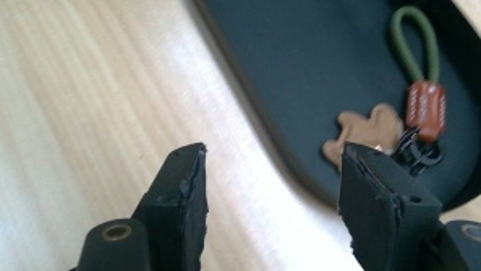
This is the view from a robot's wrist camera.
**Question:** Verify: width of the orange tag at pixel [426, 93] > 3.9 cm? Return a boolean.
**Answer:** false

